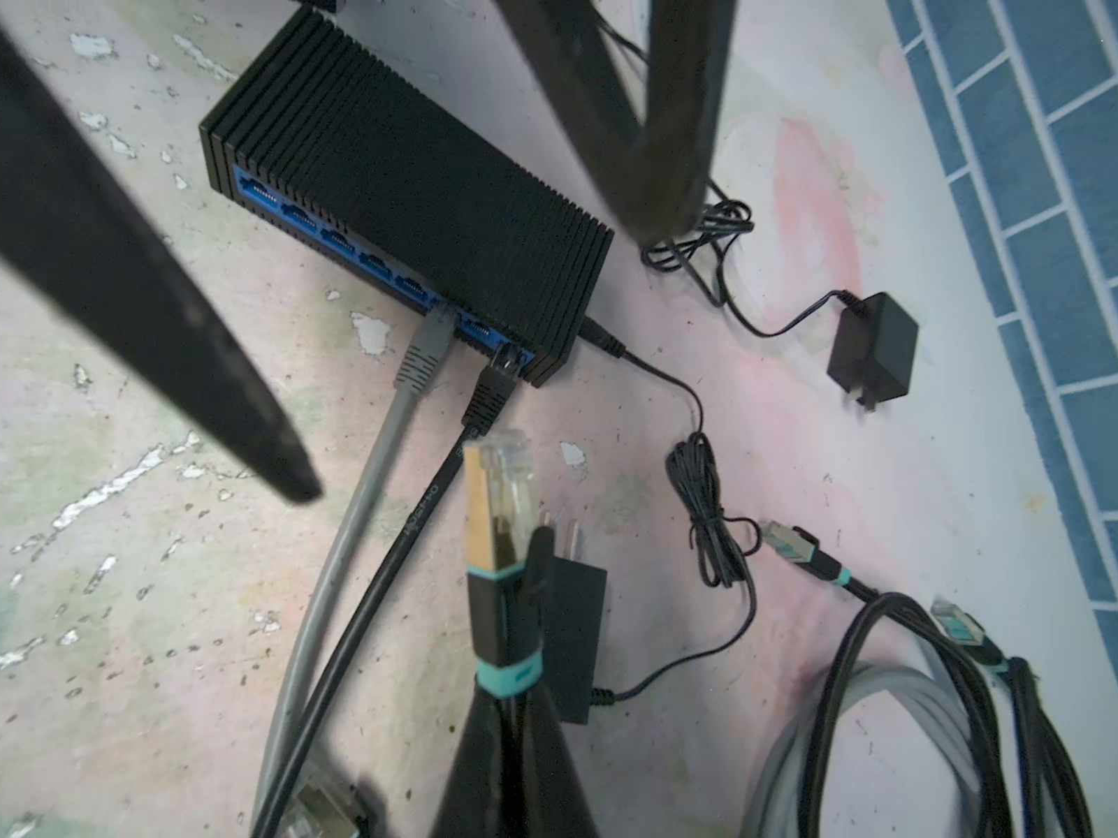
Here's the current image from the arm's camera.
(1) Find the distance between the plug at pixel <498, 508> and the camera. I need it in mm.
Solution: Around 81 millimeters.
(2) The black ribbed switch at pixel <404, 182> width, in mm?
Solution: The black ribbed switch at pixel <404, 182>: about 70 millimeters.
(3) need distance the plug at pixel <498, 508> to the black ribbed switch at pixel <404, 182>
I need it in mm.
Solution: Somewhere around 138 millimeters.
